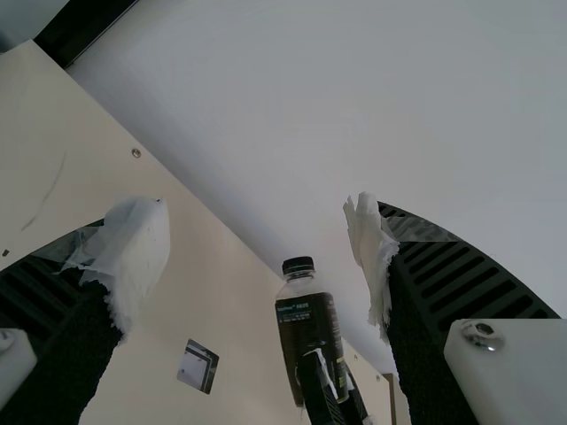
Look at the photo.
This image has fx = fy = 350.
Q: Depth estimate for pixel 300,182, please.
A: The depth is 56.8 centimeters.
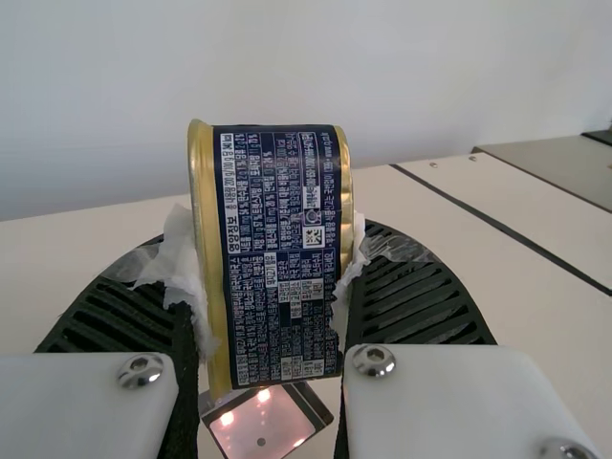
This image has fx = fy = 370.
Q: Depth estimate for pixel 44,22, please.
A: The depth is 26.5 centimeters.
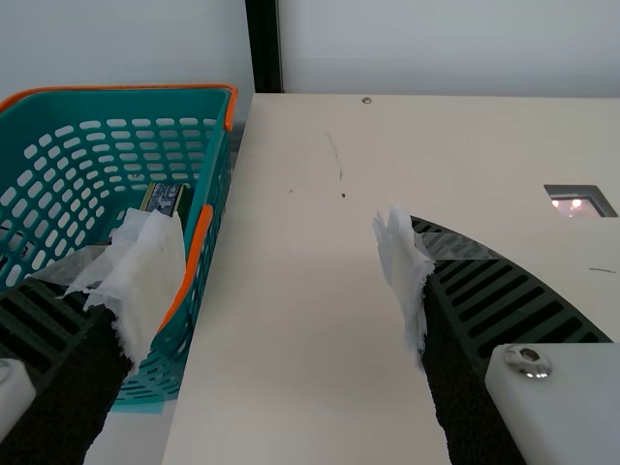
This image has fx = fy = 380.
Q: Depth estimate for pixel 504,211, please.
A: The depth is 41.0 centimeters.
